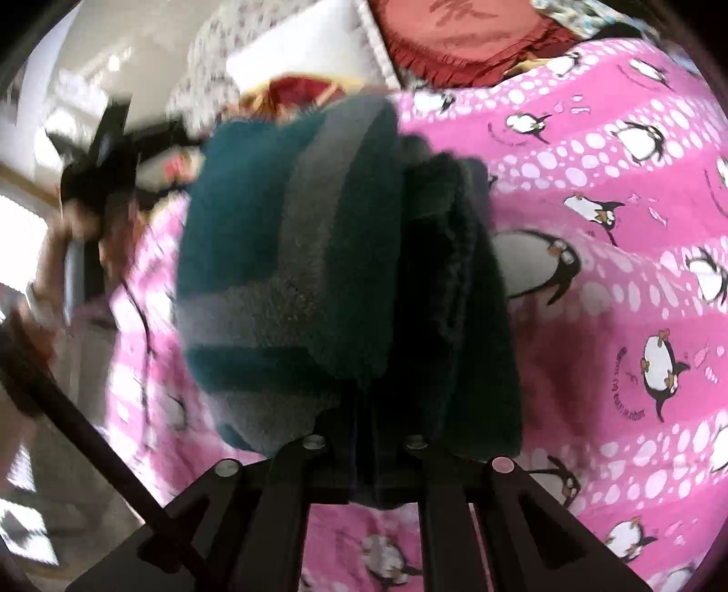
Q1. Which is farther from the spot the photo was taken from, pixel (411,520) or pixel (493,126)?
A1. Pixel (493,126).

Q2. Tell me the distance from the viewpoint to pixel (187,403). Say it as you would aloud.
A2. Eleven inches.

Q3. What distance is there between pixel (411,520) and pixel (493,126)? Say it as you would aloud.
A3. Fourteen inches.

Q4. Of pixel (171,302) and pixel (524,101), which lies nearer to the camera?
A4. Pixel (524,101).

